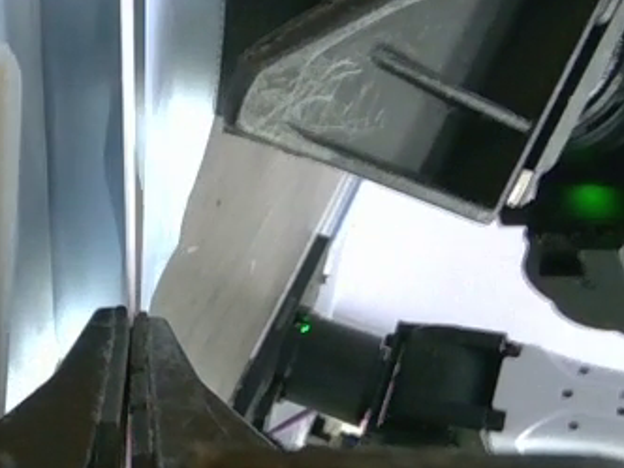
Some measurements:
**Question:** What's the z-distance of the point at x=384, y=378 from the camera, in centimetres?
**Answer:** 53.7 centimetres

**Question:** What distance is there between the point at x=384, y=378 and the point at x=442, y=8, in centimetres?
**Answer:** 38.6 centimetres

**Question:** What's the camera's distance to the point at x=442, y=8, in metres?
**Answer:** 0.177 metres

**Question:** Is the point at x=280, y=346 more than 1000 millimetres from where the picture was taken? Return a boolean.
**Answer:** false

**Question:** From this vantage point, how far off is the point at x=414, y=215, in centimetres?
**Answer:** 84.1 centimetres

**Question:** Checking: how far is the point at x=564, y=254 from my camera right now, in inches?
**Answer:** 12.3 inches

